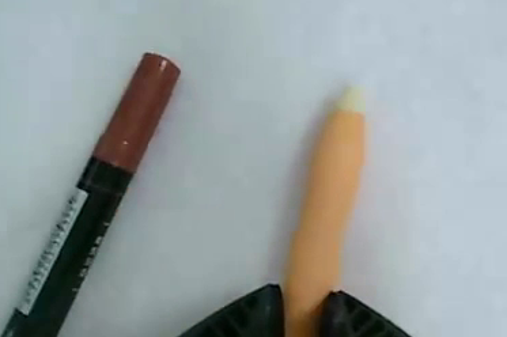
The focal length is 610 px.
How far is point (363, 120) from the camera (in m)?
0.149
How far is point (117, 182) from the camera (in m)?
0.147
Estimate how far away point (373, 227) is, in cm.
15.0
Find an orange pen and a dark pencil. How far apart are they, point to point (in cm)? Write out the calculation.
Orange pen: pixel (332, 174), depth ≈ 14.5 cm
Dark pencil: pixel (79, 238), depth ≈ 14.5 cm
Offset in the image plane ≈ 6.2 cm
Depth offset = 14.5 - 14.5 = 0.0 cm
Distance = sqrt(offset in the image plane^2 + depth offset^2) = sqrt(6.2^2 + 0.0^2) = 6.2 cm
